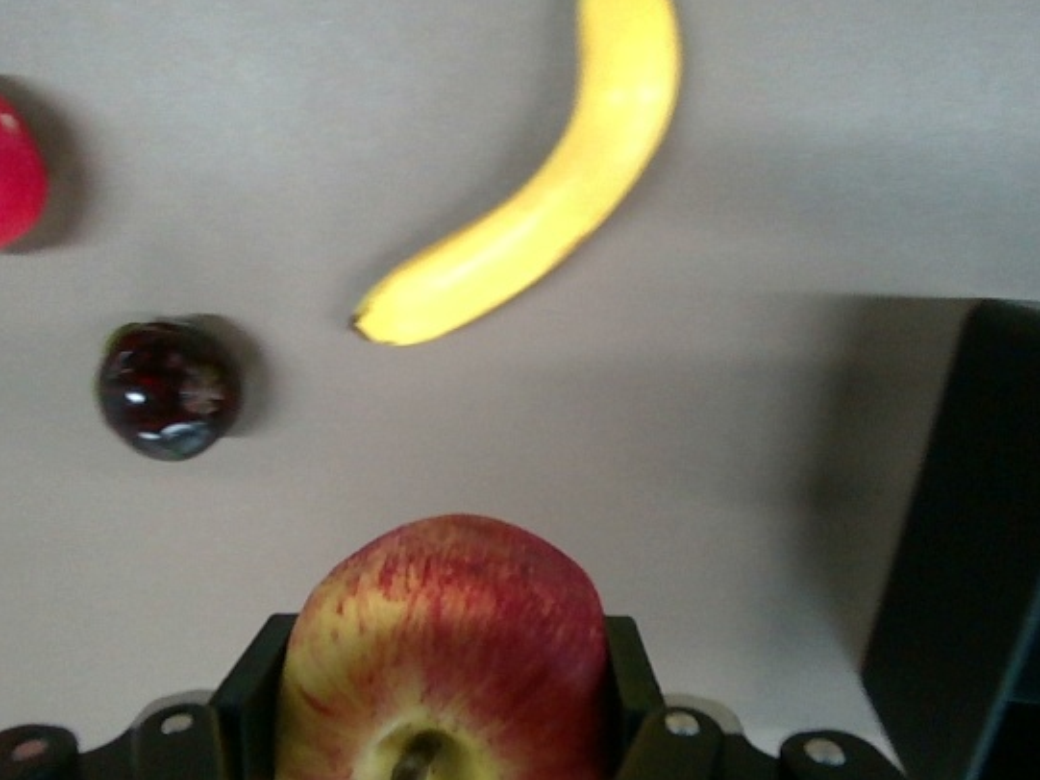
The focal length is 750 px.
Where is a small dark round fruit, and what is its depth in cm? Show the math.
Location: (168, 375)
Opposite edges: (169, 321), (169, 460)
Apparent size = 460 - 321 = 139 px
Real size ~ 6.0 cm
Depth = focal length * real size / apparent size = 750 * 6.0 / 139 = 32.4 cm
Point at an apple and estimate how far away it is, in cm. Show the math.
Location: (445, 677)
Opposite edges: (283, 680), (606, 680)
Apparent size = 606 - 283 = 323 px
Real size ~ 5.7 cm
Depth = focal length * real size / apparent size = 750 * 5.7 / 323 = 13.2 cm
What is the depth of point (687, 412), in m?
0.361
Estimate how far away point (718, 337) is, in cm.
34.8
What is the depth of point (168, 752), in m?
0.106
